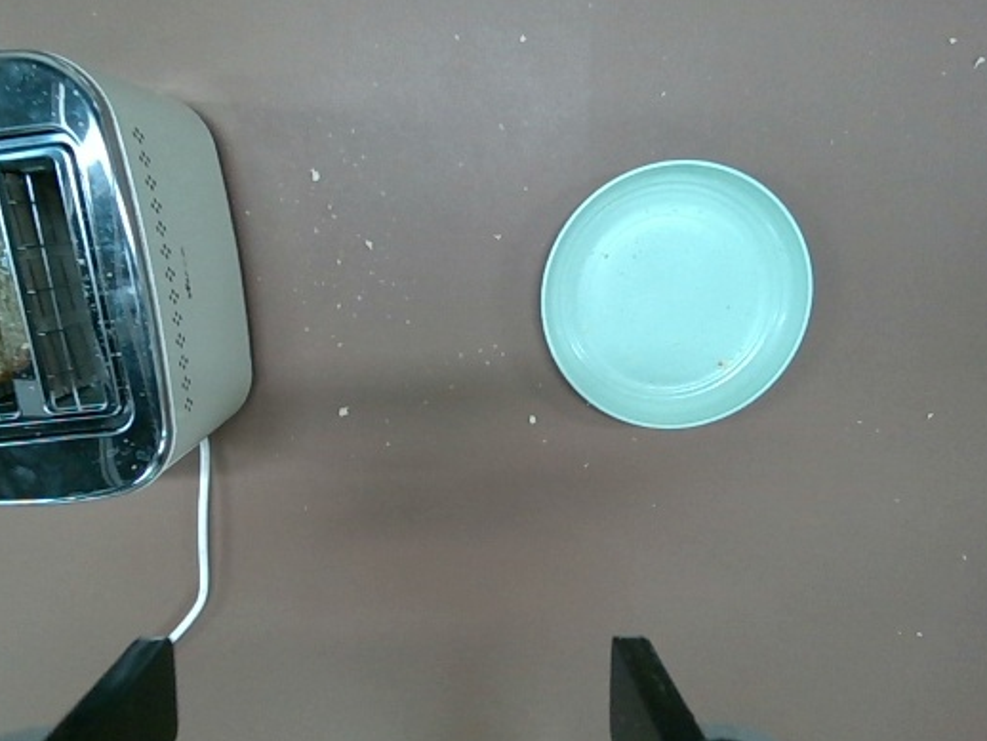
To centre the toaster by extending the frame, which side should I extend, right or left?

Left.

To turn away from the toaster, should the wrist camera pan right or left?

Right.

